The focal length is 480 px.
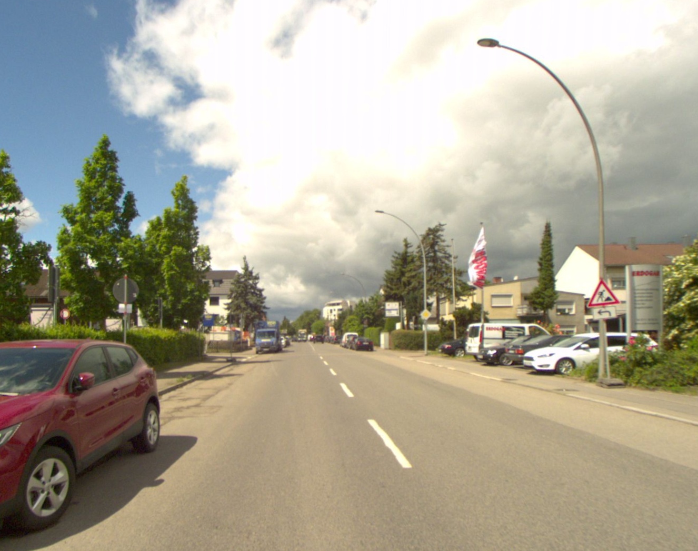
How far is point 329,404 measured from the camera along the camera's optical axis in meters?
11.2

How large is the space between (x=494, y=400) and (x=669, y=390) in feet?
14.3

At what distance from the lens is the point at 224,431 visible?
323 inches

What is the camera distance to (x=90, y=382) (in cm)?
489

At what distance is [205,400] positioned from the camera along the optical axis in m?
12.3

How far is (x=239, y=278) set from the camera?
2597 inches

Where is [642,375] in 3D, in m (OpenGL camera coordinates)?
(7.44, -2.64, -12.94)

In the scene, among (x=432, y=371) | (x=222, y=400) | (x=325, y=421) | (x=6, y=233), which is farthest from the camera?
(x=432, y=371)

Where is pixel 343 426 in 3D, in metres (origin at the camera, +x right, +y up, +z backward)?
(-0.14, -2.74, -8.43)

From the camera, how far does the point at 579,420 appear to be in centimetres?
925

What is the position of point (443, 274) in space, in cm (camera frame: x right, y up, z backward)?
(872, -12, -4781)

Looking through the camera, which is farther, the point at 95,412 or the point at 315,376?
the point at 315,376

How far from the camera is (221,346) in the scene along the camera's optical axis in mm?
44675

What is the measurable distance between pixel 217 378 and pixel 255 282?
49.0 meters

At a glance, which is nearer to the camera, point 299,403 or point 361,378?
point 299,403

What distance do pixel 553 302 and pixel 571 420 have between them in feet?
129

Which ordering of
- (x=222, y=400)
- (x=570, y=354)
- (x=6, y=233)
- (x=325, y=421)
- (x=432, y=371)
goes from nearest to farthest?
1. (x=325, y=421)
2. (x=6, y=233)
3. (x=222, y=400)
4. (x=570, y=354)
5. (x=432, y=371)

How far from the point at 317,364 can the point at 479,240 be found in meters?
12.6

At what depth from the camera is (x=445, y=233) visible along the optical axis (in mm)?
49242

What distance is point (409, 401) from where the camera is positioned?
37.7 feet

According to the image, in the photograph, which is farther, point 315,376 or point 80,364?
point 315,376

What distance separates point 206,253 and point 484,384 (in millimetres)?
17158

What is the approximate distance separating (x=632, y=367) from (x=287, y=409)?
9663 mm
